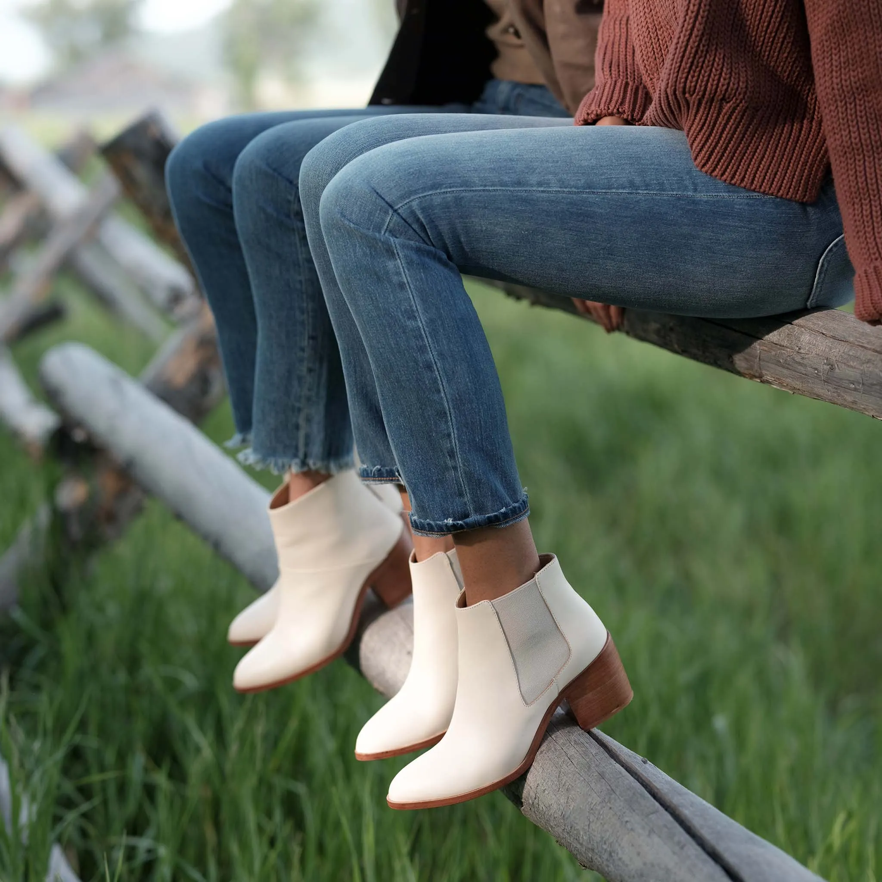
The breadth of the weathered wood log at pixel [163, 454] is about 0.11 meters.
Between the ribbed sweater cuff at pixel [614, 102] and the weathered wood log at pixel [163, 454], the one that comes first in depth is the ribbed sweater cuff.
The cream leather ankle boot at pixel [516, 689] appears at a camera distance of 1.28 meters.
